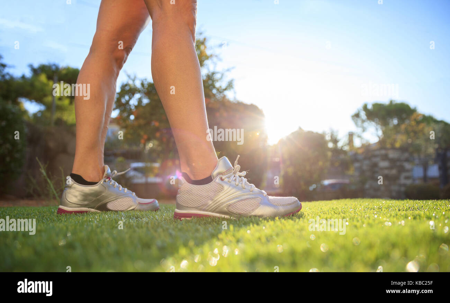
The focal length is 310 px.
Range to the black ankle sock at <197, 181>? Give it in centimeters. Just the number. Answer: 65.7
What is the depth value of the silver sneaker at <230, 197>? Give it in centimeters. Just the number. Answer: 65.5
Say the depth of the shoe sole at <210, 214>. Give it in centimeters. Just the number. Answer: 65.9
What distance is the surface at <184, 146> from the camera at? Give it in centimeters. Just the number. Answer: 64.8
How far away from the viewer does the surface at <164, 49> sit? Give it in centimeters. Just the number. Answer: 64.9
